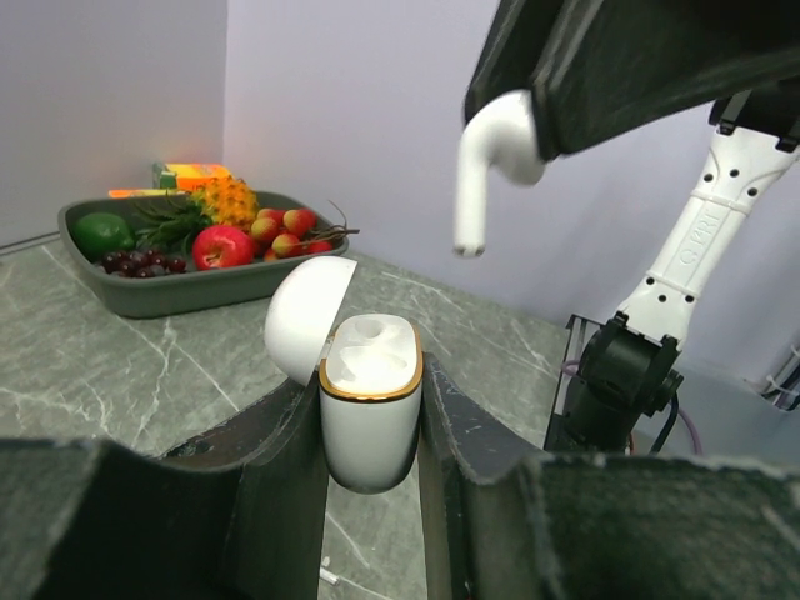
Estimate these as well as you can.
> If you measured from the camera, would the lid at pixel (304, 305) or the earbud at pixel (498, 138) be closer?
the earbud
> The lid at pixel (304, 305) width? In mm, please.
approx. 15 mm
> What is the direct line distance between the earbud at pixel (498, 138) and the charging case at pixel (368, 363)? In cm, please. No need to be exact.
approx. 5 cm
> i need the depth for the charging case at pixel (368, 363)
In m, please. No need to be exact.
approx. 0.11 m
